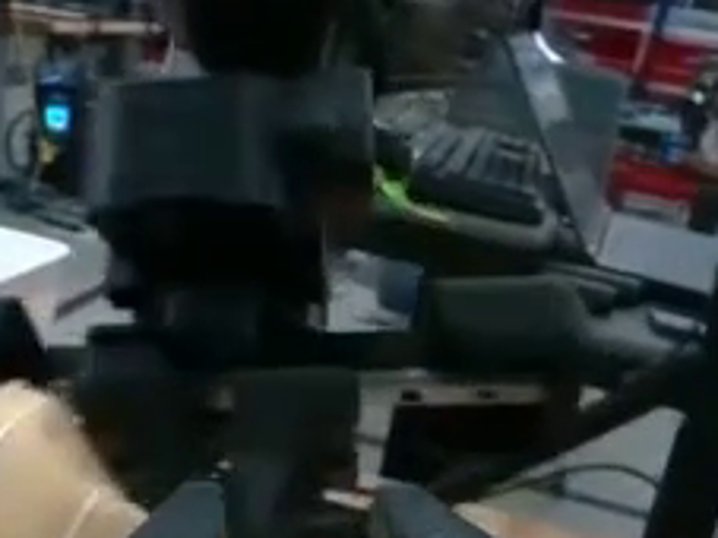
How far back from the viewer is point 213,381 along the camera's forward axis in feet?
0.859

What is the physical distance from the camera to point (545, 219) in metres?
1.073

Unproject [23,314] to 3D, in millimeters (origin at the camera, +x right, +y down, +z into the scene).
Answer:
(-95, 13, 278)

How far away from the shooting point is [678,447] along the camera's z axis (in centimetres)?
71.0

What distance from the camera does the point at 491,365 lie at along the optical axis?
0.867ft

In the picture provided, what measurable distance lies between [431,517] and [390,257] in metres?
0.976

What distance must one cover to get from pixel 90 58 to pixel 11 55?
43.2 centimetres

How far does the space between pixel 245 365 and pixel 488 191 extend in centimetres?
81.4

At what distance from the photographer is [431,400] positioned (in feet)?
0.916

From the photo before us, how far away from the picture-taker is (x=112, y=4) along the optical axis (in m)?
5.420

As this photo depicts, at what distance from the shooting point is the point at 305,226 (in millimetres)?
260

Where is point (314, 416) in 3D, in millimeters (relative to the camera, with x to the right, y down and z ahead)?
(-12, 38, 260)

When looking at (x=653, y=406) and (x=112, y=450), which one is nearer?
(x=112, y=450)

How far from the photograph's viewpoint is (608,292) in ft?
3.626

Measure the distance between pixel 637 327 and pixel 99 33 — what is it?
4.350m

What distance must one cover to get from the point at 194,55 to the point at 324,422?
0.353 feet

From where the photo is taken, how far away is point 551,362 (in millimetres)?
263

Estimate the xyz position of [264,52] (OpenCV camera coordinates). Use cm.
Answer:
(-2.7, -5.9, 28.5)

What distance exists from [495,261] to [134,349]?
2.580ft

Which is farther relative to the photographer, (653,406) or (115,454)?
(653,406)
